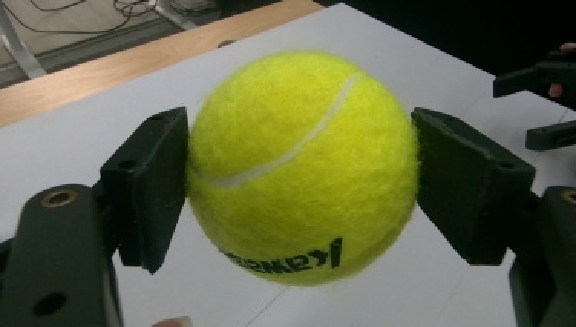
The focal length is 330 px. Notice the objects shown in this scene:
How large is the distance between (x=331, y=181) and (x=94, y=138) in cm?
31.4

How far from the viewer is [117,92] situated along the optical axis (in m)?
0.372

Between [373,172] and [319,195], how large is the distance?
0.049 ft

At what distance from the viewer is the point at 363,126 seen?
0.084m

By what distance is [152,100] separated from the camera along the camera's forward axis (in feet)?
1.211

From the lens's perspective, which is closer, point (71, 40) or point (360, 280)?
point (360, 280)

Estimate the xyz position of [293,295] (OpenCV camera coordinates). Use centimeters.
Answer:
(0.4, 9.6, 24.2)

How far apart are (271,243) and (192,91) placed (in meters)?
0.340

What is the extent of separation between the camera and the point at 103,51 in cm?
159.6

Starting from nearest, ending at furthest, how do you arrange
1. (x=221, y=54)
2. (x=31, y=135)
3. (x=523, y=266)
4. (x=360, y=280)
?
(x=523, y=266)
(x=360, y=280)
(x=31, y=135)
(x=221, y=54)

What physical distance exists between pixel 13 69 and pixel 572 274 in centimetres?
190.8

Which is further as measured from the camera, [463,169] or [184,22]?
[184,22]

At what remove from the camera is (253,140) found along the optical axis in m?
0.083

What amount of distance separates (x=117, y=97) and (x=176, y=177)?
1.059 feet

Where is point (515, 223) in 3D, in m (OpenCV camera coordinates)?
(0.053, 0.014, 0.079)

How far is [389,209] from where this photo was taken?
8.8 centimetres

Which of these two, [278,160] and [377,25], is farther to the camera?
[377,25]

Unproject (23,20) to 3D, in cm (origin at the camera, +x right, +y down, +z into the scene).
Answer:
(-138.8, -74.8, 167.7)

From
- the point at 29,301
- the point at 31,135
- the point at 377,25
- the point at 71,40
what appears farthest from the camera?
the point at 71,40

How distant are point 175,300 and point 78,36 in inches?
74.76

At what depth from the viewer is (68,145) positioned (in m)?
0.311

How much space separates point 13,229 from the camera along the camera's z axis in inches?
9.78

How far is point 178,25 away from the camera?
5.914 feet
